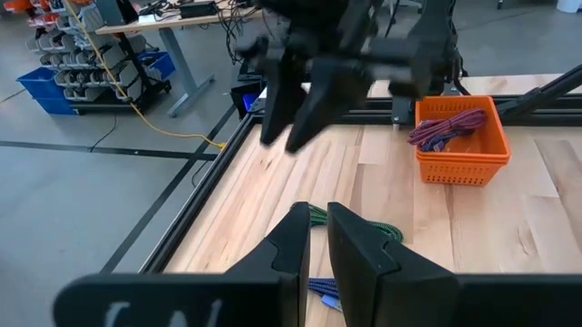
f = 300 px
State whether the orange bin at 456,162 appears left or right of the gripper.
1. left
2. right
2
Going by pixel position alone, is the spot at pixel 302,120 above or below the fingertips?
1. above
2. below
1
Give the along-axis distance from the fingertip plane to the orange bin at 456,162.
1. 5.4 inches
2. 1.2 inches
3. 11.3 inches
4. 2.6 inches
3
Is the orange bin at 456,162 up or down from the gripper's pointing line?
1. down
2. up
1
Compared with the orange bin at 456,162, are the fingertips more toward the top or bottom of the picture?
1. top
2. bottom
2
